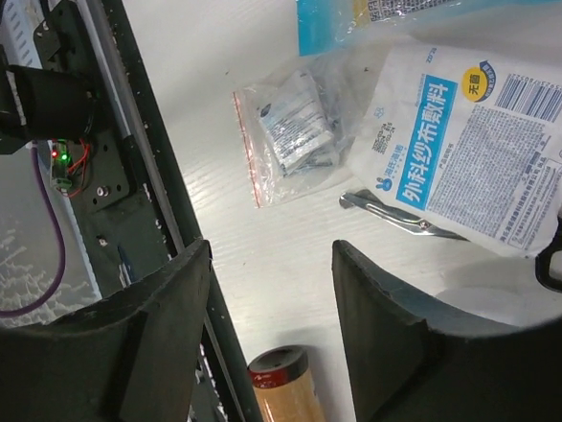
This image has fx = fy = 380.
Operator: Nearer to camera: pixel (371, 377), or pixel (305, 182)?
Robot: Pixel (371, 377)
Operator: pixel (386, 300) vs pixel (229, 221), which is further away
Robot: Pixel (229, 221)
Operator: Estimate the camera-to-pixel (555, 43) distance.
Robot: 18.7 cm
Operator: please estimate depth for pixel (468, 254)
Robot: 22.3 cm
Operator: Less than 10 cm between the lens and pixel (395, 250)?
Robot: No
